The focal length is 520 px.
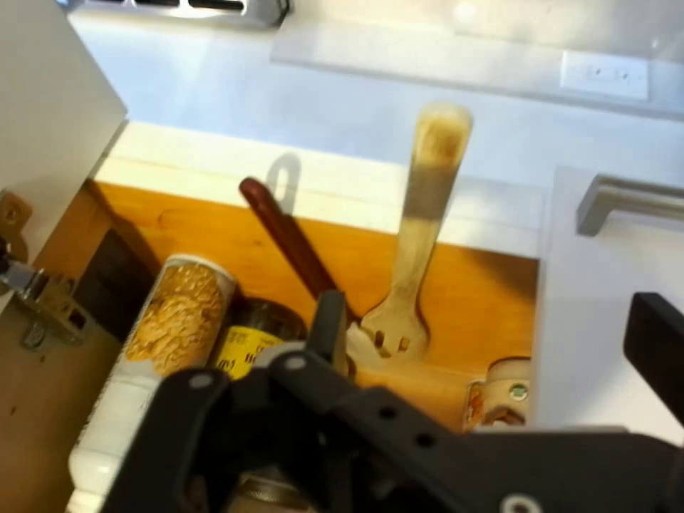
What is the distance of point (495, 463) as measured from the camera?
0.077 m

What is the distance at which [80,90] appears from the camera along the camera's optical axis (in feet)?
1.003

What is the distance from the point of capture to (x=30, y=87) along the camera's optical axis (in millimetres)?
275

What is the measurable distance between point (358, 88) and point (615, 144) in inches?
14.19

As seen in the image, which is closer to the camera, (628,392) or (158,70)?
(628,392)

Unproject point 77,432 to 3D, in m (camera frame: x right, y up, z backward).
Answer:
(-0.177, -0.118, -0.367)

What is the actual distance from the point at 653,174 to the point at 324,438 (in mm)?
699

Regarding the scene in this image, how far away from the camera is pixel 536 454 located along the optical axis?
88 millimetres

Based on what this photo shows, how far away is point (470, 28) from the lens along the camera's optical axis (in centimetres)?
77.2

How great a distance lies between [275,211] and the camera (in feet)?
0.964

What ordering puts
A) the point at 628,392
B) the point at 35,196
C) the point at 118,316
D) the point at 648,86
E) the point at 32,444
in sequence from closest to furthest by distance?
the point at 628,392 < the point at 35,196 < the point at 32,444 < the point at 118,316 < the point at 648,86

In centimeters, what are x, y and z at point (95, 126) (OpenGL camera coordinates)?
(-14.3, 7.6, -32.0)

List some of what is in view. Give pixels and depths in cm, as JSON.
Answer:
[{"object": "pale wooden fork-like utensil", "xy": [417, 235], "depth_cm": 27.7}, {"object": "open cabinet", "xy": [482, 306], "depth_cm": 34.7}, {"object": "dark red handle", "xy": [289, 238], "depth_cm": 31.1}]

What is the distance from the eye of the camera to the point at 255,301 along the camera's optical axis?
0.420 meters

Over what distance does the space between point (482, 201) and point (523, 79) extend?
518 mm

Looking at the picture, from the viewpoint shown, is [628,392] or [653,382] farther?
[628,392]

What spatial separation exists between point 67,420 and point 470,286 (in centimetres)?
27.5

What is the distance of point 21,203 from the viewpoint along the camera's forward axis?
0.276m
